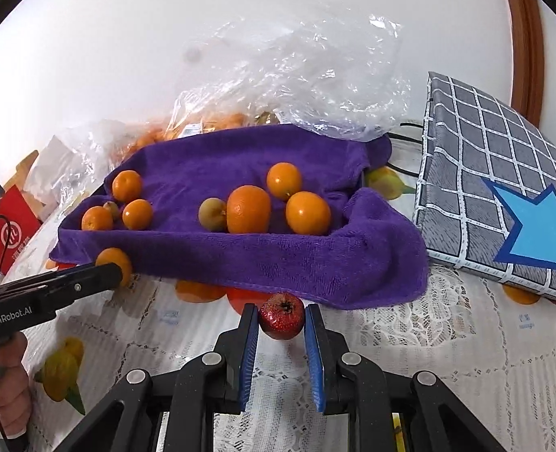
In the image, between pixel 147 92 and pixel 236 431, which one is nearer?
pixel 236 431

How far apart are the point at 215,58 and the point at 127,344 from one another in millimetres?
444

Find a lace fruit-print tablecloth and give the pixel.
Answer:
[438,357]

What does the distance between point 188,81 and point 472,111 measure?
469mm

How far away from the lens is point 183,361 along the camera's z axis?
125 mm

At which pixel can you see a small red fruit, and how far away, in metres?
(281, 315), 0.108 metres

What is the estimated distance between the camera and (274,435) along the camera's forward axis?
8.8 cm

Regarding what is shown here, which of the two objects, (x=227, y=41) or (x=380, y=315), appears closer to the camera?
(x=380, y=315)

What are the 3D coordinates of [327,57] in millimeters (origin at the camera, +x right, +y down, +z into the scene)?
(62, -221, 265)

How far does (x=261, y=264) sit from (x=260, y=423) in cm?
9.1

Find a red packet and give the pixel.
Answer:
(13, 231)

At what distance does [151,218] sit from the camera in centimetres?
23.1

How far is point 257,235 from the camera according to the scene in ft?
0.472

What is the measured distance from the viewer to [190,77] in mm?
392

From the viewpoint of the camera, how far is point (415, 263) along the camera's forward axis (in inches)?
5.27

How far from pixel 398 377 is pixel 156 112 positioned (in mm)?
635

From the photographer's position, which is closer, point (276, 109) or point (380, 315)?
point (380, 315)

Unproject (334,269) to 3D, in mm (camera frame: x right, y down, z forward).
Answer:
(31, 24, 131)

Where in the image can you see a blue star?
(519,207)

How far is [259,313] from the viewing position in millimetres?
114

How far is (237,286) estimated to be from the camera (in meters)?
0.162
